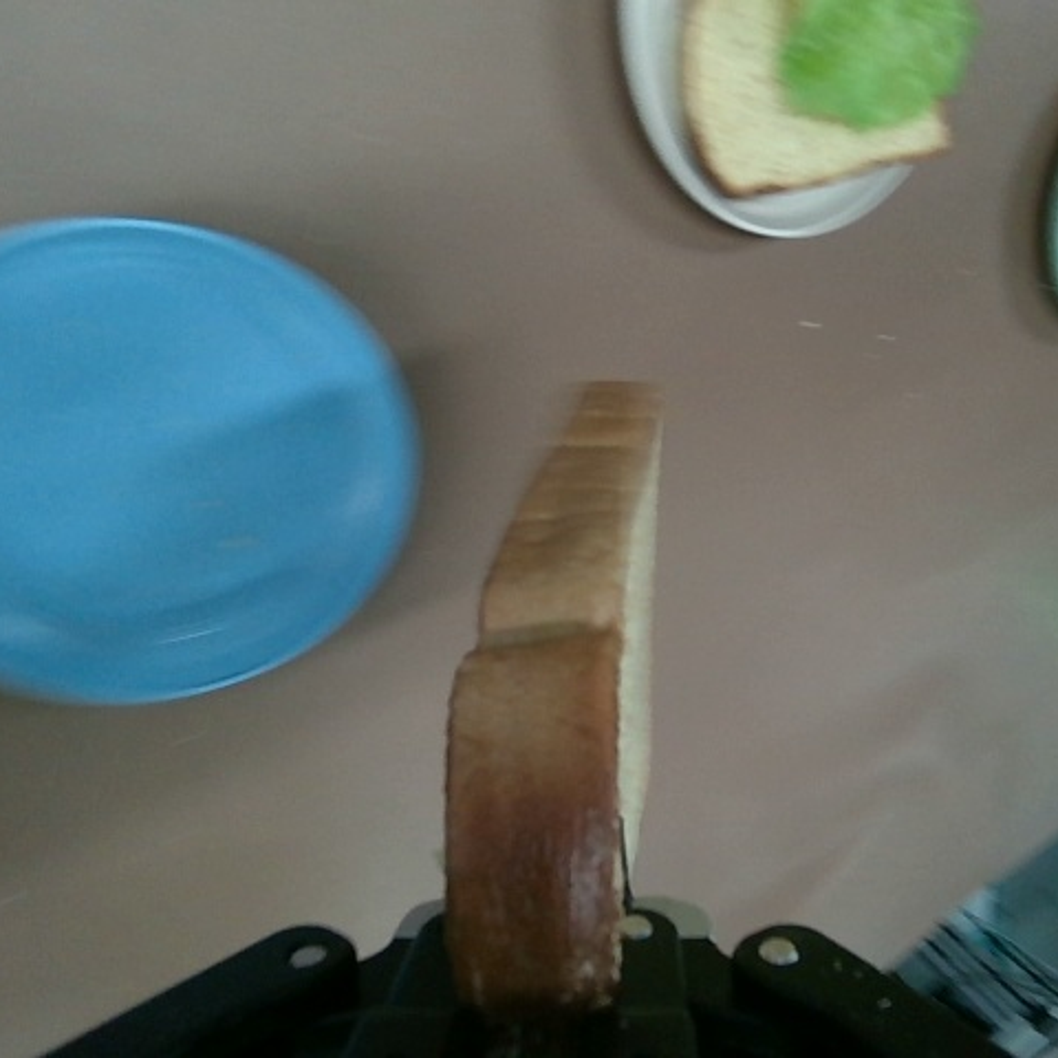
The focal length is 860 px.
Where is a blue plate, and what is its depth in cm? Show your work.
Pixel: (164, 430)
Endpoints: (163, 223), (163, 697)
Span in pixels = 697 − 223 = 474 px
Real span ≈ 20.0 cm
Distance = focal length × real span / span in pixels = 860 × 20.0 / 474 = 36.3 cm
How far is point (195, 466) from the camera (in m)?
0.36
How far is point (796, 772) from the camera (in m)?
0.68
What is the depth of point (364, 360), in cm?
36.8
